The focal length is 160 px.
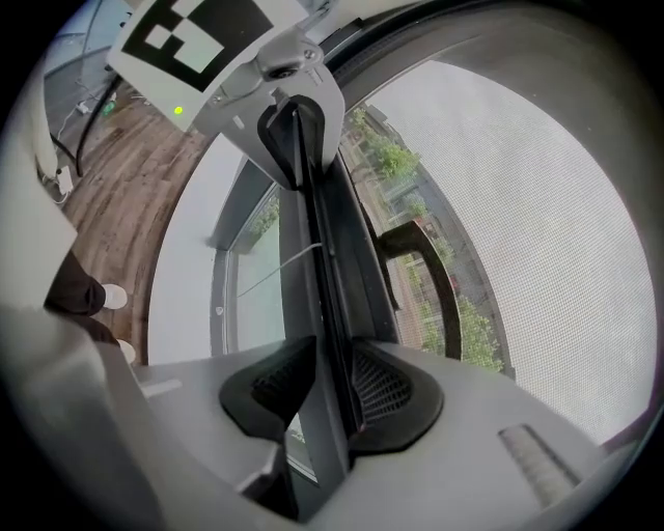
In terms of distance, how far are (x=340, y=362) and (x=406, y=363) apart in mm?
59

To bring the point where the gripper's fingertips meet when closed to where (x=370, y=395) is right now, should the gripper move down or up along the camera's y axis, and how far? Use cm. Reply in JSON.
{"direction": "down", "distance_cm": 3.1}

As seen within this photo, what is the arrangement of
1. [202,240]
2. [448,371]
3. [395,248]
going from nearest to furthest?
[448,371] < [395,248] < [202,240]

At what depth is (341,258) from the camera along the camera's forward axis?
129 millimetres

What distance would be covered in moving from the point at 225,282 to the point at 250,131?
0.921 metres

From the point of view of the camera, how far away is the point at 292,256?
14.7 cm

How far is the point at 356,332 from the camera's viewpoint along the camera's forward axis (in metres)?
0.112

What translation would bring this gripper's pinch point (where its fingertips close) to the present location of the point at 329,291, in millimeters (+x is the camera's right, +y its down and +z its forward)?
(4, -29, 15)

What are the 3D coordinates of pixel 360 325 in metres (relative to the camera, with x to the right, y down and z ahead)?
(0.020, 0.048, 0.112)

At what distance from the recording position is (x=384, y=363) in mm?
70

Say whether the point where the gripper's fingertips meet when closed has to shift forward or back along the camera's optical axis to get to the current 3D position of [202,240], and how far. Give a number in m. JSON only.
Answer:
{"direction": "forward", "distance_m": 0.684}

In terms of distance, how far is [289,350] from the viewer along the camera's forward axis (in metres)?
0.082

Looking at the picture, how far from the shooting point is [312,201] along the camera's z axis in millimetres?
147

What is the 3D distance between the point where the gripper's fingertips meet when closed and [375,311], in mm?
41

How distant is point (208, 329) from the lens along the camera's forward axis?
633 mm

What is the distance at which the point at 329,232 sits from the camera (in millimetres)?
138

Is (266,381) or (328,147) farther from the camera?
(328,147)

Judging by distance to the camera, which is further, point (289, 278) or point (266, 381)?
point (289, 278)

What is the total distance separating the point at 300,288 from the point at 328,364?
0.066 m

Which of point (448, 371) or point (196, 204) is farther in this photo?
point (196, 204)

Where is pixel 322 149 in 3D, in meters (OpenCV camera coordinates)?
(-0.011, -0.107, 0.130)

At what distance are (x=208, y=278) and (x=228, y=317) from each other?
0.829ft

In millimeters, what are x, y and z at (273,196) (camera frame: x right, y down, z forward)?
(-241, -262, 578)

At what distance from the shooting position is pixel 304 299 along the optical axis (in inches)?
5.08

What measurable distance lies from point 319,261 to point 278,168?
0.097 meters

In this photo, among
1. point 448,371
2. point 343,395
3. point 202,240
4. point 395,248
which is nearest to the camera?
point 448,371

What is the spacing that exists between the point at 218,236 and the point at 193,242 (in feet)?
0.632
